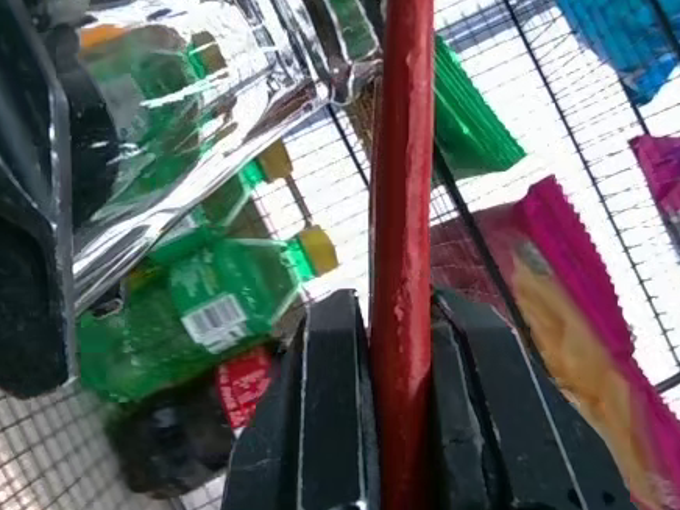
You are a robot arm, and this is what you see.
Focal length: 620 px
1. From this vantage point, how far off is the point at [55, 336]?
around 0.067 metres
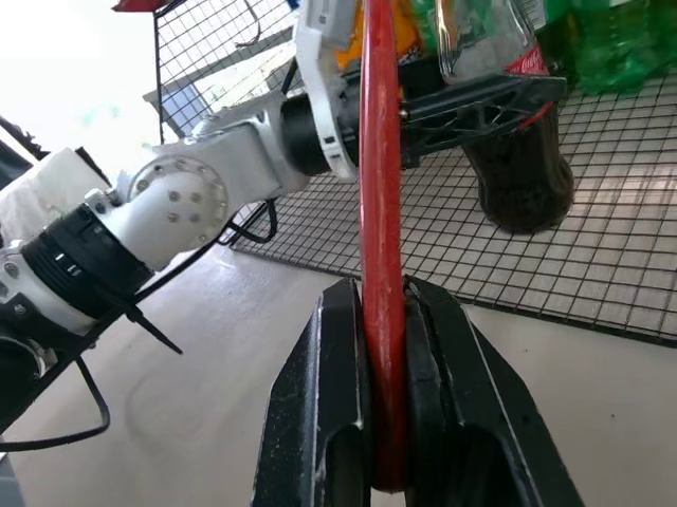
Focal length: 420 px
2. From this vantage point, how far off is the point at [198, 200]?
around 0.216 metres
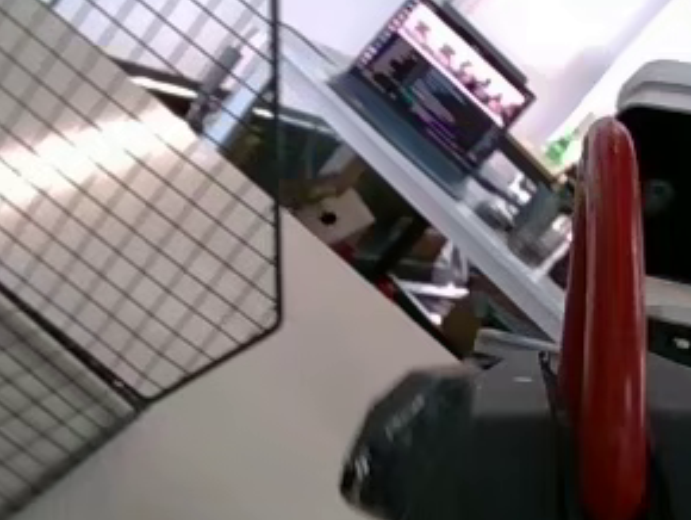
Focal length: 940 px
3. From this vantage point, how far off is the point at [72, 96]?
around 0.648 metres
